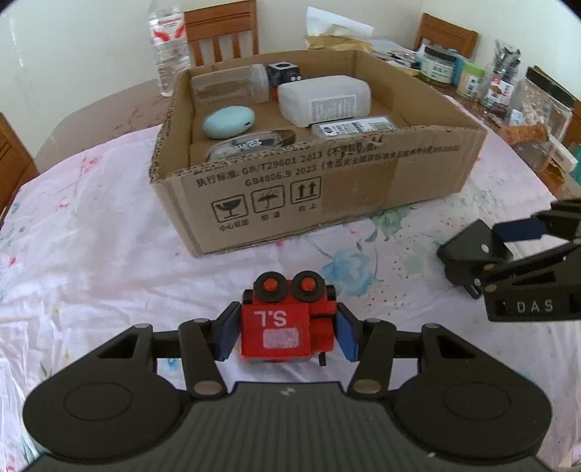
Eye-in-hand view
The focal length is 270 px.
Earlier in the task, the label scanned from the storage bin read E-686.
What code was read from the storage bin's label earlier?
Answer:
The storage bin's label read E-686.
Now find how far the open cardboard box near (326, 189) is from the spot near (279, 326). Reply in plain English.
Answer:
Estimated: 9.1 cm.
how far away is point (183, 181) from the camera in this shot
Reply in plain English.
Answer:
13.3 cm or so.
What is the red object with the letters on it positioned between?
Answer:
It is between the two black jaws of the gripper in the foreground.
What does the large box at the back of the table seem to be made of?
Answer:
It seems to be made of brown cardboard.
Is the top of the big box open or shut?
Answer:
Open at the top
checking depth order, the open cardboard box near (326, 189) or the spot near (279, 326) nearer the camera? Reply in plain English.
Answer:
The nearer one is the spot near (279, 326).
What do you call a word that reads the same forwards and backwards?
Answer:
A palindrome
